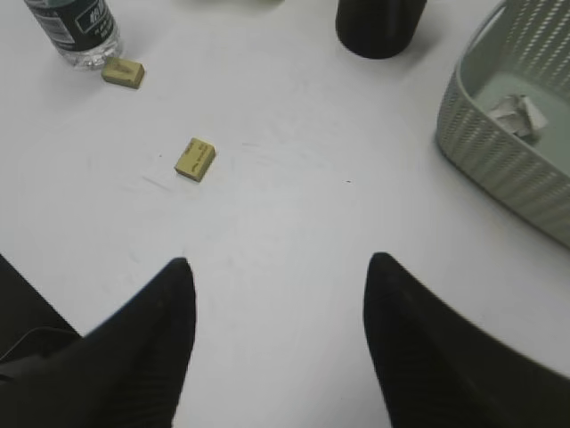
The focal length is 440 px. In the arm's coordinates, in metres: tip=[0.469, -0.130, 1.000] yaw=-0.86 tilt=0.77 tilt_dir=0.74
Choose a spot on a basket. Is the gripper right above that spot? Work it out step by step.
Basket: at (517, 53)
Where the gripper would land: (284, 330)
Offset right in the image ≈ 0.217 m
Offset up in the image ≈ 0.241 m
Image right, in the arm's axes = (cos(yaw), sin(yaw)) = (cos(-0.86), sin(-0.86)) = (0.652, -0.758)
Image up, in the arm's axes = (-sin(yaw), cos(yaw)) = (0.758, 0.652)
Move = offset right * image right + offset up * image up = 0.217 * (0.652, -0.758) + 0.241 * (0.758, 0.652) = (0.324, -0.007) m
Goal = tip + move = (0.469, -0.130) + (0.324, -0.007) = (0.793, -0.137) m
Length of the move = sqrt(0.324^2 + (-0.007)^2) = 0.324 m
Lined up (within 0.02 m)? 0.324 >= 0.02, so no
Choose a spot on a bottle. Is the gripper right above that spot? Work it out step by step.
Bottle: at (377, 28)
Where the gripper would land: (284, 330)
Offset right in the image ≈ 0.086 m
Offset up in the image ≈ 0.258 m
Image right, in the arm's axes = (cos(yaw), sin(yaw)) = (cos(-0.86), sin(-0.86)) = (0.652, -0.758)
Image up, in the arm's axes = (-sin(yaw), cos(yaw)) = (0.758, 0.652)
Move = offset right * image right + offset up * image up = 0.086 * (0.652, -0.758) + 0.258 * (0.758, 0.652) = (0.252, 0.103) m
Goal = tip + move = (0.469, -0.130) + (0.252, 0.103) = (0.721, -0.027) m
Length of the move = sqrt(0.252^2 + 0.103^2) = 0.272 m
Lined up (within 0.02 m)? 0.272 >= 0.02, so no
